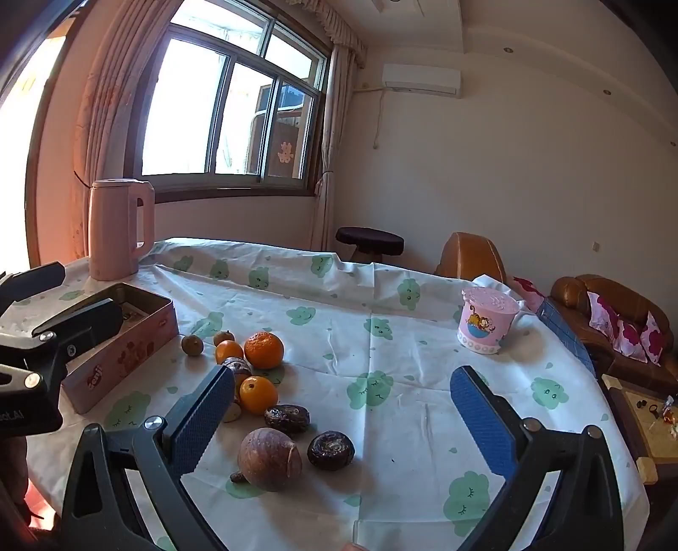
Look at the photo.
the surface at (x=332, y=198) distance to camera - 237 cm
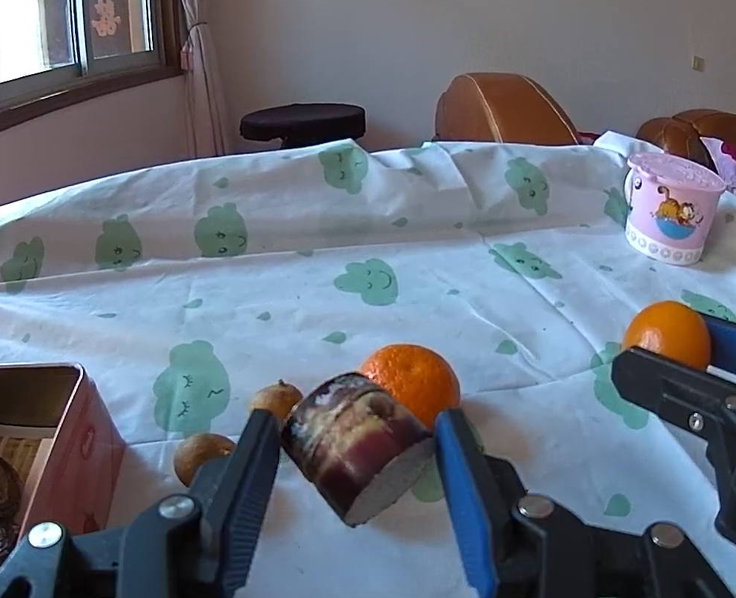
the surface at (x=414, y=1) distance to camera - 198 cm
